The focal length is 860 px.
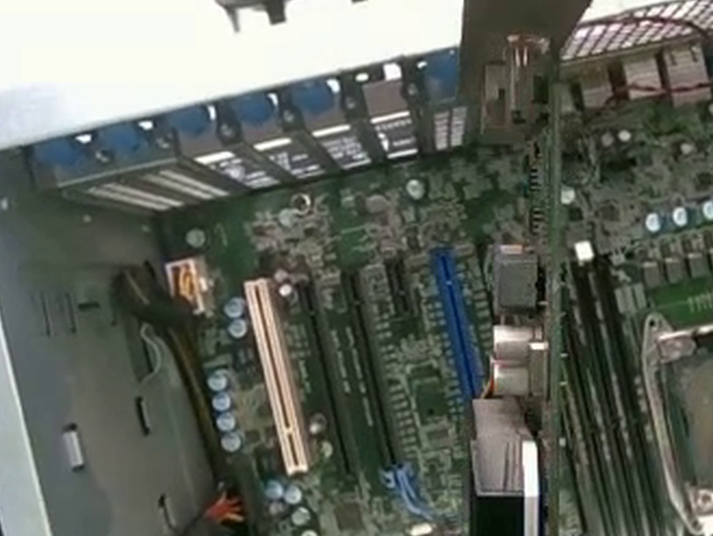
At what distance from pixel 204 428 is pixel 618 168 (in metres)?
0.218

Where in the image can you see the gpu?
(532,422)

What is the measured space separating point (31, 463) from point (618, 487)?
0.245m

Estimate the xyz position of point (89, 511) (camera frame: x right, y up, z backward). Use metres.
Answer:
(-0.082, -0.076, -0.275)

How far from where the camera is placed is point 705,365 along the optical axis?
368mm

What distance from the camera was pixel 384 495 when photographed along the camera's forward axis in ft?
1.255

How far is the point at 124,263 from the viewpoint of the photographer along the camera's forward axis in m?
0.353

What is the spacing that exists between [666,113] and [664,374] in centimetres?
11.8

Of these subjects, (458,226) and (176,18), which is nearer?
(458,226)

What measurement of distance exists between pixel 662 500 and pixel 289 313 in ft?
0.617

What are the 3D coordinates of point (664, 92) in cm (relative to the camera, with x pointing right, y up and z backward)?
(11.9, 6.8, -32.0)

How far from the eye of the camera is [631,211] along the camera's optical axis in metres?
0.374

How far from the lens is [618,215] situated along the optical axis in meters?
0.374

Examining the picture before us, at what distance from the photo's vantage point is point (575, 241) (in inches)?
14.78

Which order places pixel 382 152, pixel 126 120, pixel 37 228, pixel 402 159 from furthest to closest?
pixel 402 159 → pixel 382 152 → pixel 37 228 → pixel 126 120

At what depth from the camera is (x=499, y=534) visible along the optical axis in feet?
0.408

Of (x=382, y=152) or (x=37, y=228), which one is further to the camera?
(x=382, y=152)

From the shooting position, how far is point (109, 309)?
0.329 metres
